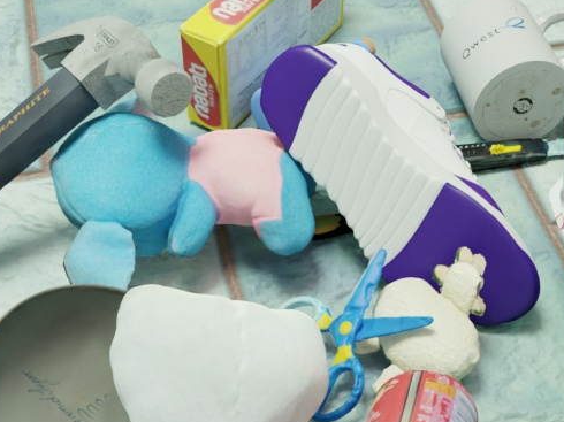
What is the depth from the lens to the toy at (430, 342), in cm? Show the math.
Edge pixels: (459, 248), (459, 380)
Actual span parallel to the image plane ≈ 8.8 cm
Span in the image = 380 - 248 = 132 px
Focal length ≈ 1060 px
Depth = focal length · actual span / span in the image = 1060 · 8.8 / 132 = 70.7 cm
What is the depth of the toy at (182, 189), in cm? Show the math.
Edge pixels: (56, 196), (311, 196)
Actual span parallel to the image plane ≈ 18.1 cm
Span in the image = 311 - 56 = 255 px
Depth = focal length · actual span / span in the image = 1060 · 18.1 / 255 = 75.2 cm
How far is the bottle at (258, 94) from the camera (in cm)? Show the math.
Edge pixels: (254, 125), (371, 39)
Actual span parallel to the image plane ≈ 12.3 cm
Span in the image = √((371 - 254)² + (125 - 39)²) = 145 px
Depth = focal length · actual span / span in the image = 1060 · 12.3 / 145 = 89.9 cm
